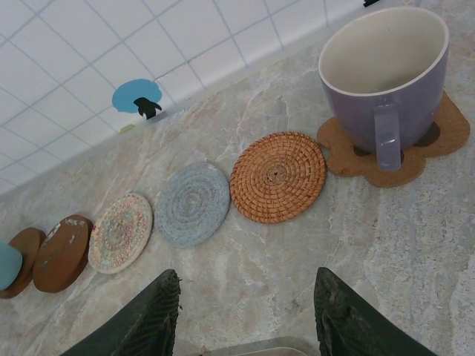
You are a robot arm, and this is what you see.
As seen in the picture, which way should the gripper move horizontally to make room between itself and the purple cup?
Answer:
Left.
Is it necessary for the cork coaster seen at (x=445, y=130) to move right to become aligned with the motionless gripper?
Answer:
No.
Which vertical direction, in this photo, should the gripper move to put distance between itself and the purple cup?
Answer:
Down.
